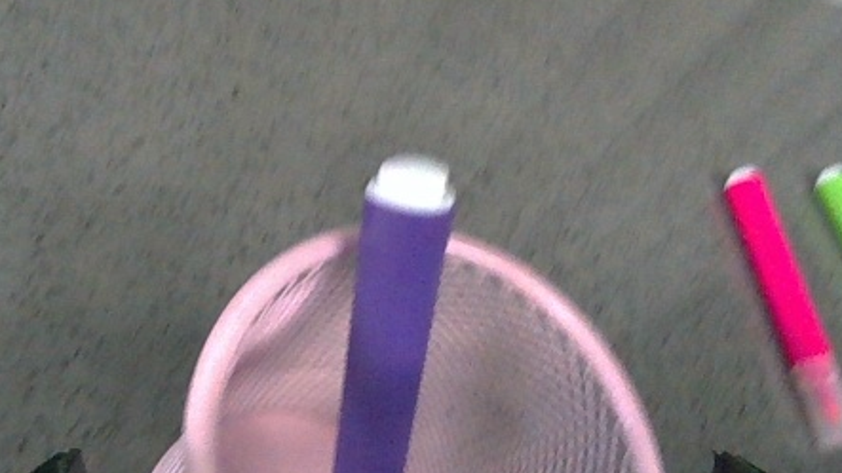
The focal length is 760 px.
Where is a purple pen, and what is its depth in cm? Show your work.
Location: (390, 390)
Edge pixels: (341, 412), (412, 423)
Size in pixels = √((412 − 341)² + (423 − 412)²) = 72 px
True size ≈ 1.3 cm
Depth = focal length × true size / size in pixels = 760 × 1.3 / 72 = 13.7 cm
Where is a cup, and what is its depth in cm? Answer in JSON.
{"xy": [548, 426], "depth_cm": 15.5}
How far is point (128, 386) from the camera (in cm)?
21.5
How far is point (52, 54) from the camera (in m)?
0.260
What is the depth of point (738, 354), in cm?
31.4
